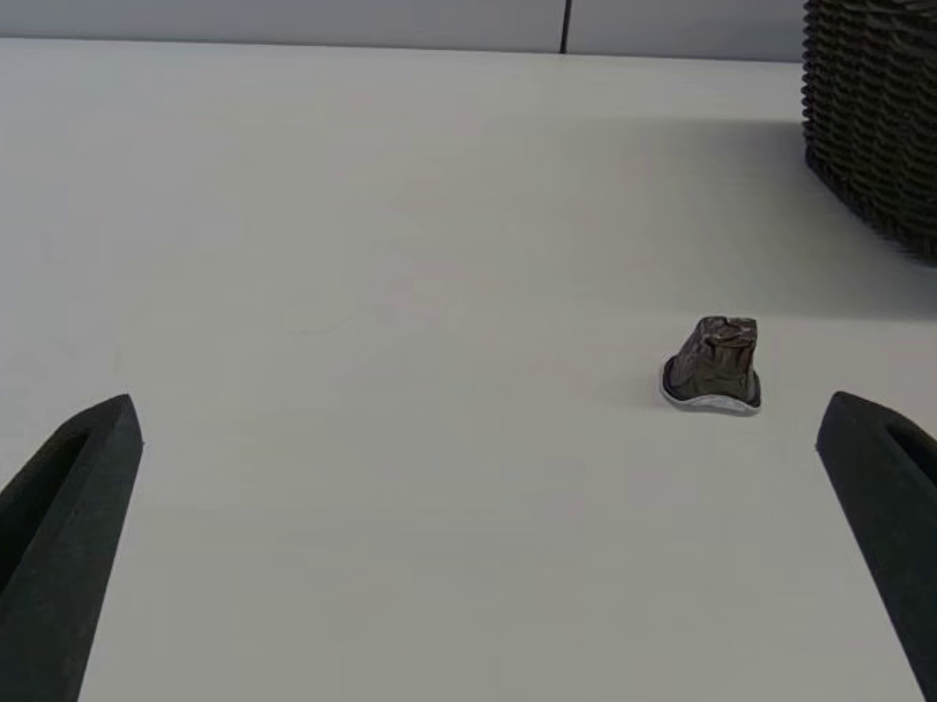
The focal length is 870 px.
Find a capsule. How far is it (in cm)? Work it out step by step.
Position in the image: (713, 363)
Edge pixels: (710, 316), (710, 411)
Size in the image = 411 - 316 = 95 px
Real size: about 3.2 cm
Distance = focal length * real size / size in the image = 870 * 3.2 / 95 = 29.3 cm
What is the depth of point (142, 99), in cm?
51.1
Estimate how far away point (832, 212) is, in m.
0.41
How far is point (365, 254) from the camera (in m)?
0.37
